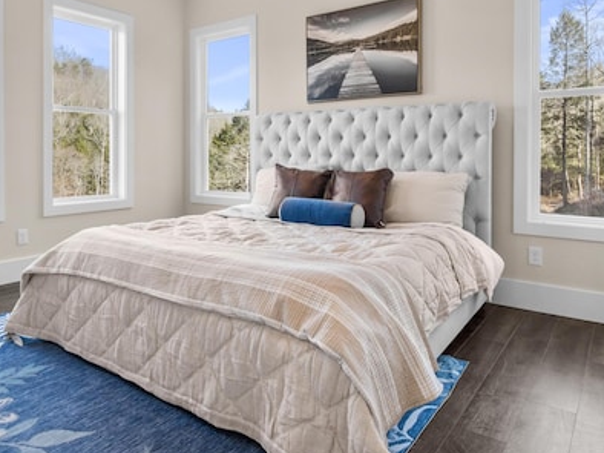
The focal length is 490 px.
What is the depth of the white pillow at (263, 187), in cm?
393.0
